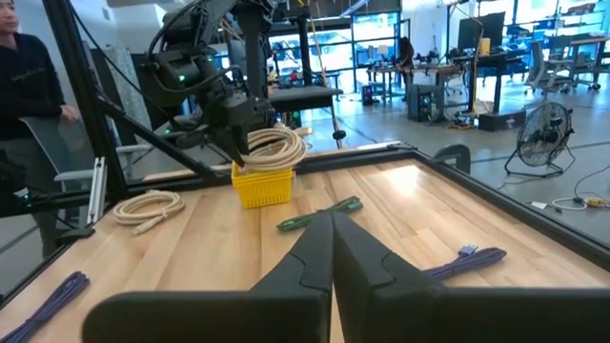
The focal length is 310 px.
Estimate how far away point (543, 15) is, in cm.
444.6
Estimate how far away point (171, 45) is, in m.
0.49
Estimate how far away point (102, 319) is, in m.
0.04
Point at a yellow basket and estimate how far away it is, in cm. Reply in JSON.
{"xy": [261, 187], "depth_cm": 58.9}
